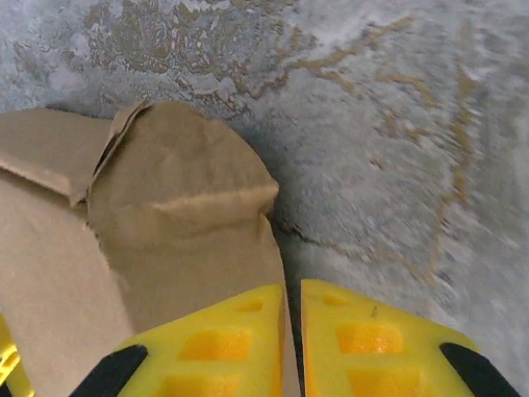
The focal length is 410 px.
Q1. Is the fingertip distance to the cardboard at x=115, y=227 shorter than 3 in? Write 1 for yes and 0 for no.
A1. 1

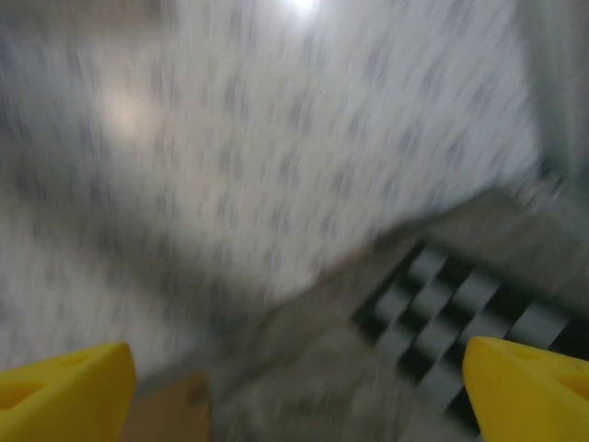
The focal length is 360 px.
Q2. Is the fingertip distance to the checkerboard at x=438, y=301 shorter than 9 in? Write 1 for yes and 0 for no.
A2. 0

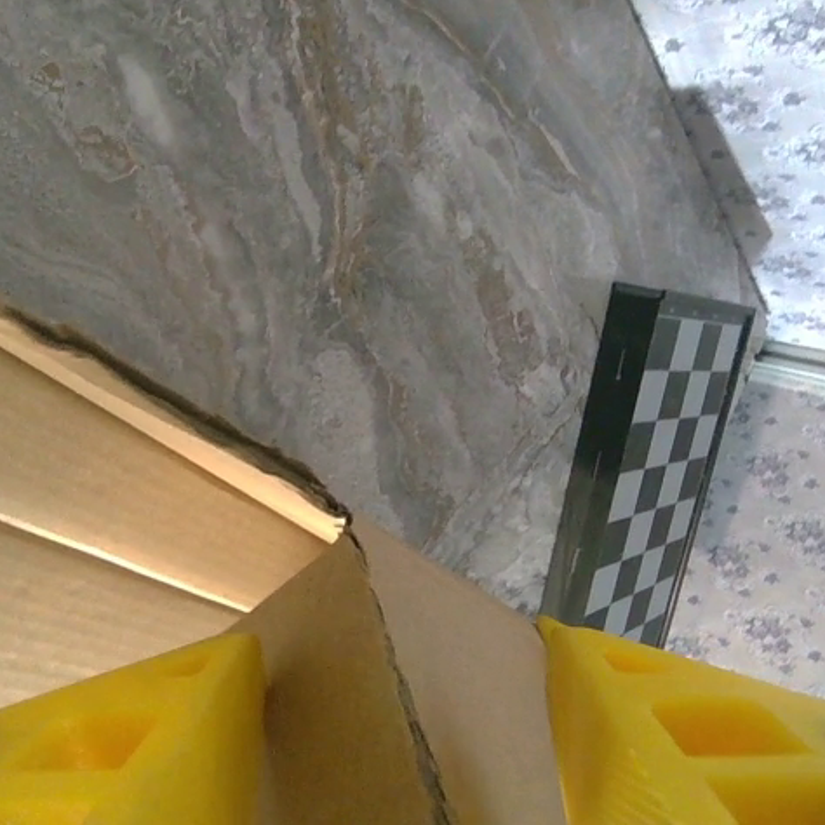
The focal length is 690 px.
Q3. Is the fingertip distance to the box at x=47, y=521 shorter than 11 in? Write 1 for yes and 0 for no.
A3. 1

